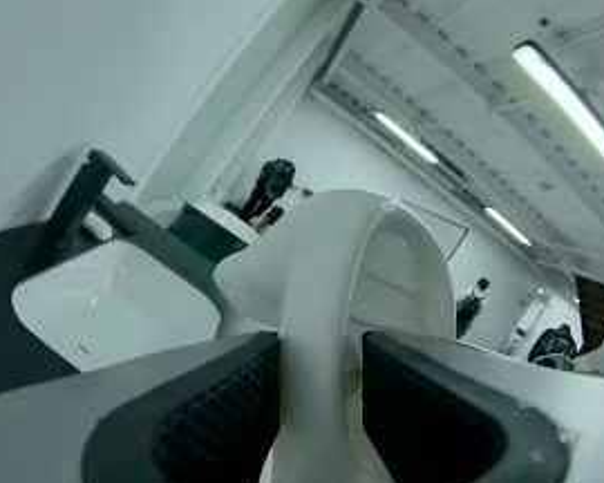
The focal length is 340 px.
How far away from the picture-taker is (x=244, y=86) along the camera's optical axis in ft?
6.88

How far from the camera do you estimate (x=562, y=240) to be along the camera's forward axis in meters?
4.51

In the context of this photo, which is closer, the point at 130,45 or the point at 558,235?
the point at 130,45

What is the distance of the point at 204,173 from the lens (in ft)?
8.12

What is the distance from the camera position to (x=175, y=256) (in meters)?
0.87

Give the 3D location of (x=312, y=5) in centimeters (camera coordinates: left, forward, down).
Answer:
(-6.1, 205.4, -169.6)

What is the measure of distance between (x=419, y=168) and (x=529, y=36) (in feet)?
9.17

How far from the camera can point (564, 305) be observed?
16.284 feet

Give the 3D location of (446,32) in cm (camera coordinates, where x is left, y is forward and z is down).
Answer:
(-121.3, 230.8, -170.8)

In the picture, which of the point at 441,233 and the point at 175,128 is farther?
the point at 441,233

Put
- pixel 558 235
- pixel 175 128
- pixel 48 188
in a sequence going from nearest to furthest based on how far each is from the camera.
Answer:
pixel 48 188
pixel 175 128
pixel 558 235

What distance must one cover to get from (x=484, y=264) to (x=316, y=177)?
9.585 feet

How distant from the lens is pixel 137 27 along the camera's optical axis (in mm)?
418

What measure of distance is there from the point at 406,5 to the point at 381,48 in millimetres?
895

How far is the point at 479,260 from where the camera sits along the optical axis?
4.85 metres

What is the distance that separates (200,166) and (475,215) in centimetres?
402.2

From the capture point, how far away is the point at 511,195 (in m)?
4.38

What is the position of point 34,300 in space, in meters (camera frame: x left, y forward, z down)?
(0.372, 0.415, 0.097)

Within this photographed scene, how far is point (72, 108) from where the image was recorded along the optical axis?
1.385 feet

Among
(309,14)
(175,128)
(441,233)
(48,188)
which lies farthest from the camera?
(441,233)

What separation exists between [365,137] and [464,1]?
8.710 ft

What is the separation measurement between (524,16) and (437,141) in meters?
2.57

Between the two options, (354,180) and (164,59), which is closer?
(164,59)
